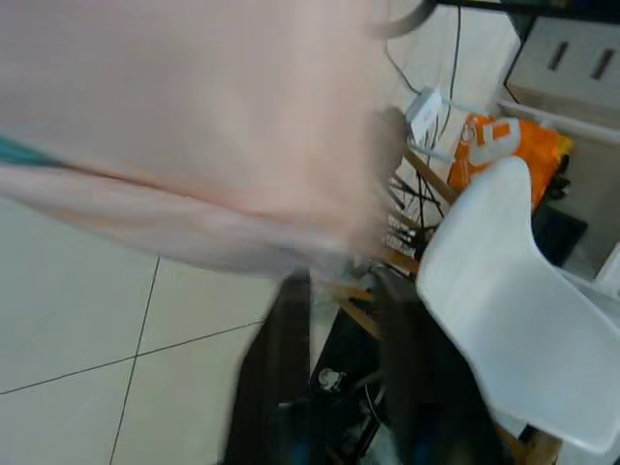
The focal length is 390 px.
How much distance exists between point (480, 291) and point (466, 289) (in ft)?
0.248

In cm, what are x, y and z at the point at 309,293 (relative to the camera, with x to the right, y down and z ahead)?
(0.0, 1.5, 9.3)

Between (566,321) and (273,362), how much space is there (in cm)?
106.6

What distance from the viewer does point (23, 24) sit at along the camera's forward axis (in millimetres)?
141

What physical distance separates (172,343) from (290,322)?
926mm

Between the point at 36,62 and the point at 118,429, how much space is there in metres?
1.001

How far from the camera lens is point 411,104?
1.151 meters

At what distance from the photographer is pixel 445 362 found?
7.9 centimetres

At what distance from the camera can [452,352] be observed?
8.2 centimetres

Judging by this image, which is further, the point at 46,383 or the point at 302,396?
the point at 46,383

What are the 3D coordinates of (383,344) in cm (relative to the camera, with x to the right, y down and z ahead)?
(1.6, 2.5, 8.9)

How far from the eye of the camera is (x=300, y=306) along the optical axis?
8.8 centimetres

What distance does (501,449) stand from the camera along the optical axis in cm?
6.7

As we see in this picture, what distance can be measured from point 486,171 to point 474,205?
94 mm

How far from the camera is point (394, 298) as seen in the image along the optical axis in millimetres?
92

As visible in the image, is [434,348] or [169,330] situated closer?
[434,348]

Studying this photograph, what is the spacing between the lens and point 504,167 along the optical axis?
2.603ft

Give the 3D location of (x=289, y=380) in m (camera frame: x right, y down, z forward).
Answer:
(-0.004, 0.028, 0.074)

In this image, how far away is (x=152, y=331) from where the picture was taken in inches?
34.30
